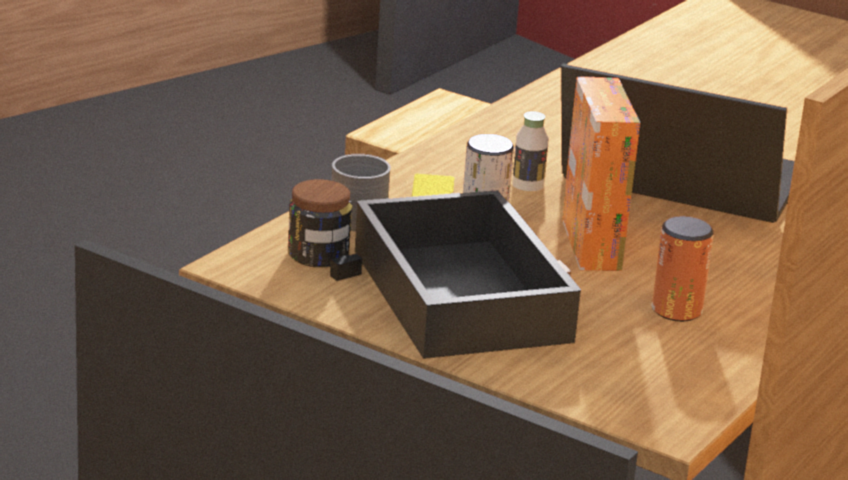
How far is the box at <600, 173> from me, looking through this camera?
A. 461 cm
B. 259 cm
B. 259 cm
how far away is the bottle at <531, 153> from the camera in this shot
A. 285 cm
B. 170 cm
A. 285 cm
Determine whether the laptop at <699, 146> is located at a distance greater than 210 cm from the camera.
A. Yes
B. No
A. Yes
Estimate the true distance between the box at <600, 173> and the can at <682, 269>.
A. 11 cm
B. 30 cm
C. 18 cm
C. 18 cm
